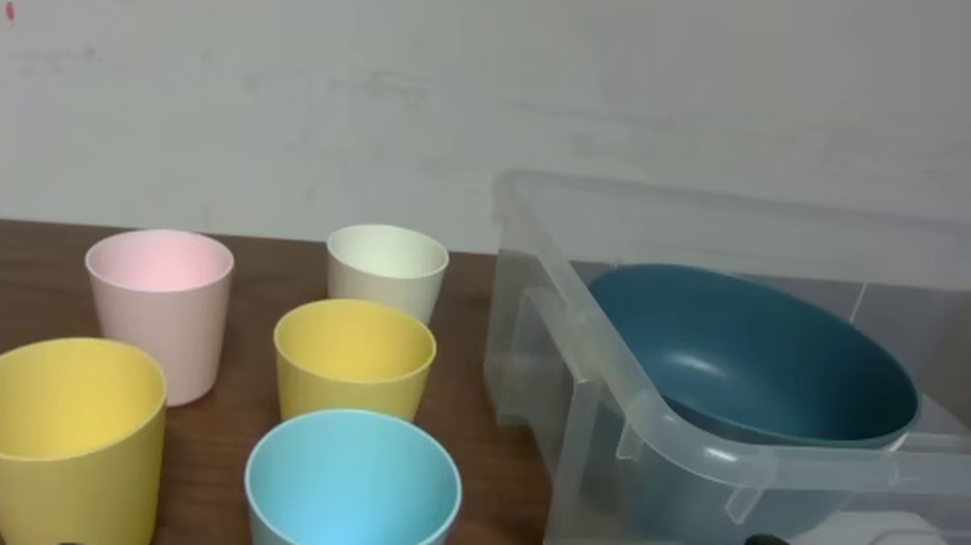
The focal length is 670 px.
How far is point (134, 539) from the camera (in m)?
0.280
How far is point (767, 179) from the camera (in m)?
0.628
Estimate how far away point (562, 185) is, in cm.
40.9
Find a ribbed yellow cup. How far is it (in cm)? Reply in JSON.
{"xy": [58, 408], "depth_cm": 29.2}
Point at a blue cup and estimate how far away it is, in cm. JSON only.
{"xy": [353, 480], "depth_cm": 27.6}
